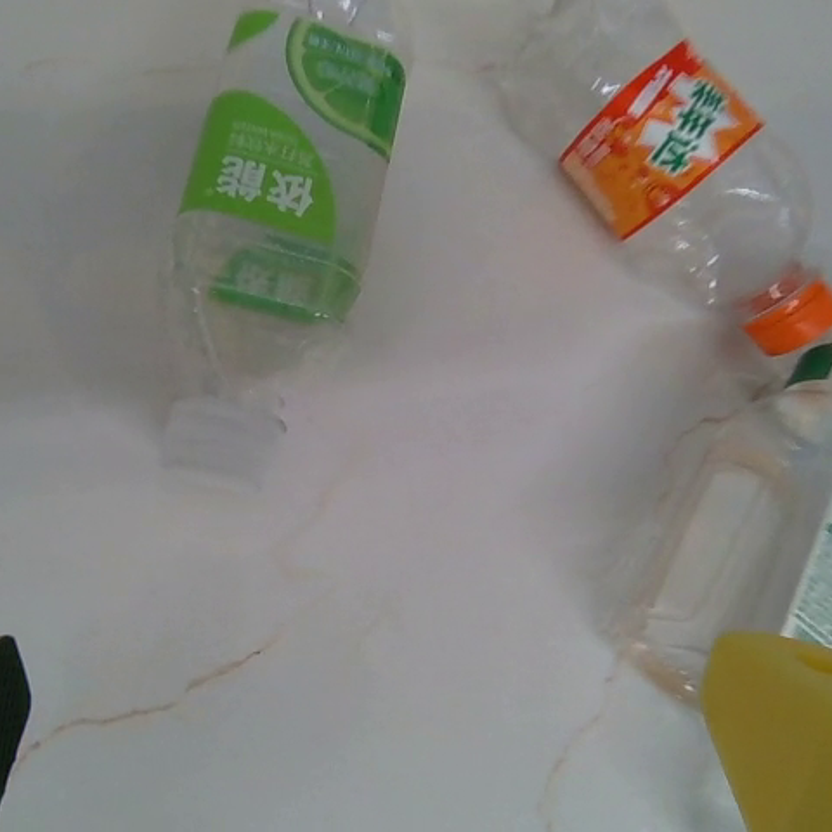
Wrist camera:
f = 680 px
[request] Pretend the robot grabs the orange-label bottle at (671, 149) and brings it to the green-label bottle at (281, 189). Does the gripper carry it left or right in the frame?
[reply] left
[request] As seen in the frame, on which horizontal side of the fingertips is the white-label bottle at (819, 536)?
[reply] right
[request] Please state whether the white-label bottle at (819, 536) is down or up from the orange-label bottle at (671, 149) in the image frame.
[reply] down
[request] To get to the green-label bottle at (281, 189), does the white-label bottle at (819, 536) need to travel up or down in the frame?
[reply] up
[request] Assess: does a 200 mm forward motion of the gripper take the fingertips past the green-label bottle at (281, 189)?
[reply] Yes.
